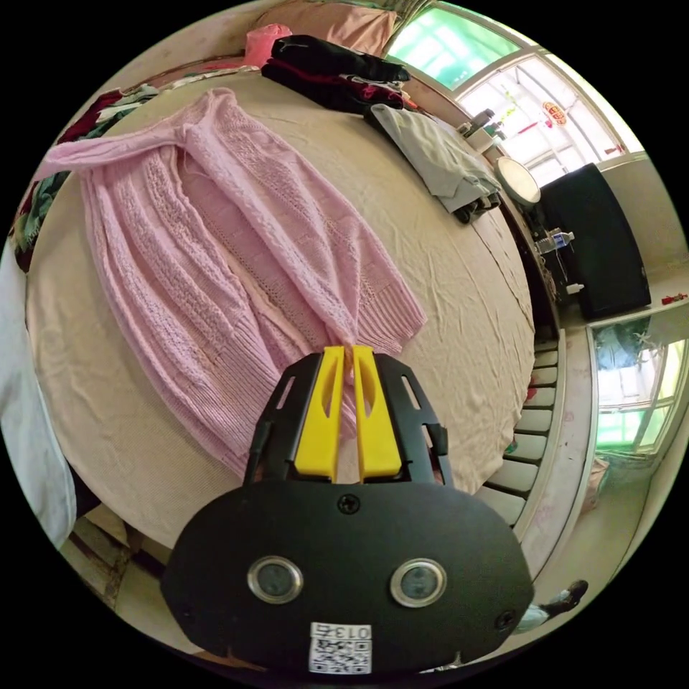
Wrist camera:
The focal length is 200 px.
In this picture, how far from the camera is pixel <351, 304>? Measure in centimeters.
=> 17.9 cm
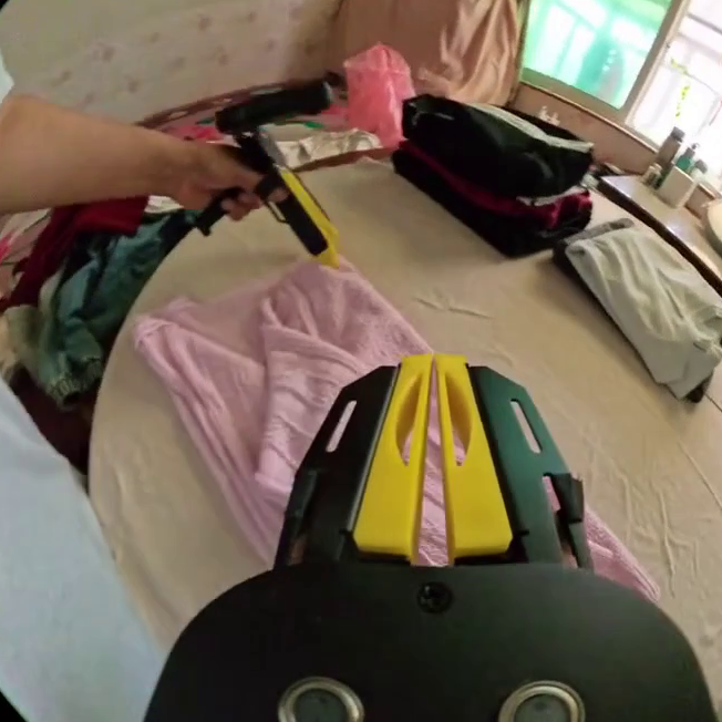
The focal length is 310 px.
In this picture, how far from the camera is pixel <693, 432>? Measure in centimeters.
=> 27.1 cm
